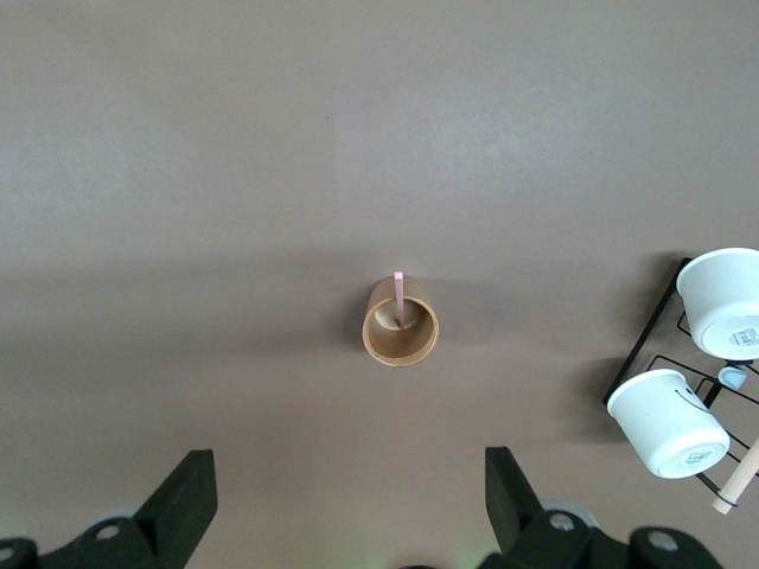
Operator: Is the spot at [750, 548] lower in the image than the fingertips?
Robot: Yes
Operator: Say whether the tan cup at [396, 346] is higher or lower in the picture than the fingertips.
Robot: Higher
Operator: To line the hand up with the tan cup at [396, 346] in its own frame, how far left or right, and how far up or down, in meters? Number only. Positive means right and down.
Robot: [0.032, 0.062]
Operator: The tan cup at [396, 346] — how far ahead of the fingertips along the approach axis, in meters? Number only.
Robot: 0.402
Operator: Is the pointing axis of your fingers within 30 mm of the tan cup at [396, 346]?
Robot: No
